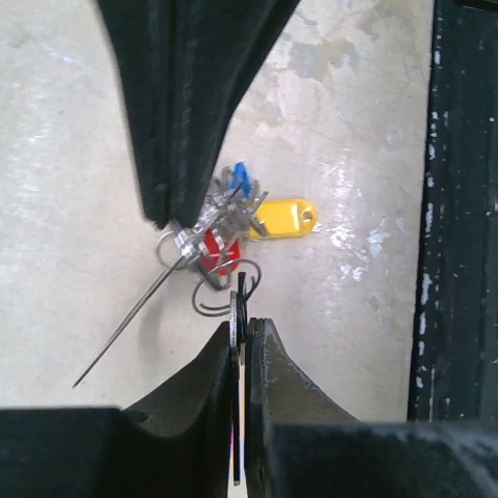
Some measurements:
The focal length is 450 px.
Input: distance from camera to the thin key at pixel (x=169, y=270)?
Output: 25.0 cm
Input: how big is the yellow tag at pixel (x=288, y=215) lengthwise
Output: 3.5 cm
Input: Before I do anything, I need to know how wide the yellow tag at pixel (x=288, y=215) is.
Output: 2.2 cm
